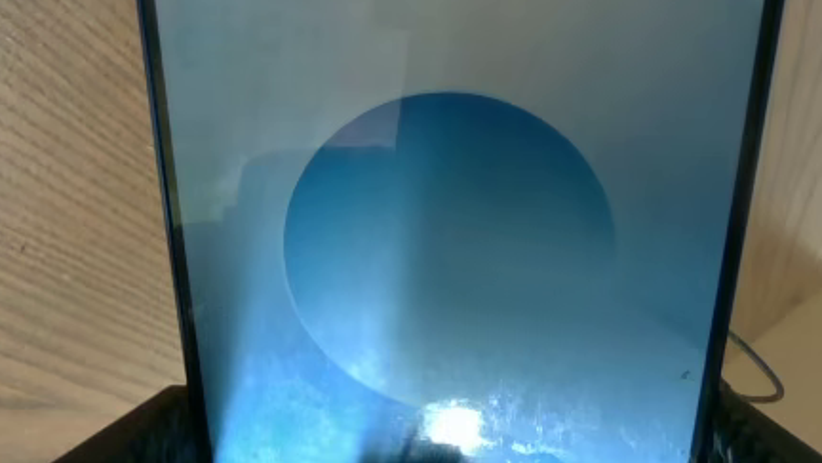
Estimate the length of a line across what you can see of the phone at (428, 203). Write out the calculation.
Real span ~ 7.4 cm
Edge pixels: (164, 203), (746, 203)
Apparent span = 746 - 164 = 582 px
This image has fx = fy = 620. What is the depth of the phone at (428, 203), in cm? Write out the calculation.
Depth = focal length * real span / apparent span = 620 * 7.4 / 582 = 7.9 cm
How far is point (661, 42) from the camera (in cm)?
7.1
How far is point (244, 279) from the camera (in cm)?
8.3
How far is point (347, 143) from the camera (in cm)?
7.6
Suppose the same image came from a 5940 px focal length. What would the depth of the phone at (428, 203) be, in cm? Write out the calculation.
Depth = focal length * real span / apparent span = 5940 * 7.4 / 582 = 75.5 cm
